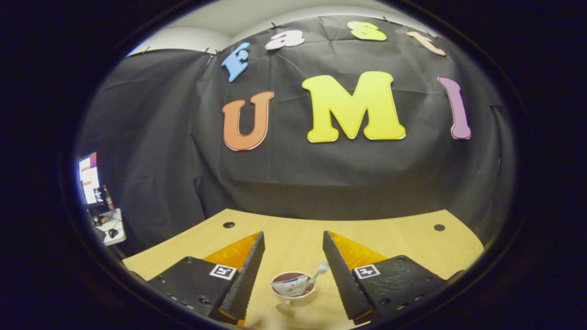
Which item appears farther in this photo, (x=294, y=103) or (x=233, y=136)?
(x=233, y=136)

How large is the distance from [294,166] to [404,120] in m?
0.471

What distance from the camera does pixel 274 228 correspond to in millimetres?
540

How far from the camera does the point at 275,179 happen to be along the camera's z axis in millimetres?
603

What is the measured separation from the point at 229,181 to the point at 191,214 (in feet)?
1.442

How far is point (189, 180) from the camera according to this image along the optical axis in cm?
76.6

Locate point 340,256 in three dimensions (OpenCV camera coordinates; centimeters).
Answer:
(3.3, 7.4, 8.8)

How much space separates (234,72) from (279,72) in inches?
14.36

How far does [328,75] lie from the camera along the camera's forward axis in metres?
0.483

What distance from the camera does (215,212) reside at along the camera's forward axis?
31.45 inches

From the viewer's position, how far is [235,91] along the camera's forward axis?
66.9 centimetres

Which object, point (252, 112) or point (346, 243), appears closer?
point (346, 243)

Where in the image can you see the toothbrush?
[319, 270]

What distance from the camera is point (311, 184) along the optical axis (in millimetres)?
556

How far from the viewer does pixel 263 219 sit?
623mm

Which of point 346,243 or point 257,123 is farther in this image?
point 257,123

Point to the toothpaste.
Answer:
(289, 285)

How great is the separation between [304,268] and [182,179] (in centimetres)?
88.0

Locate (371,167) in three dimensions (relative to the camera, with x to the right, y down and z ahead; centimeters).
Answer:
(26.7, -0.7, 46.6)
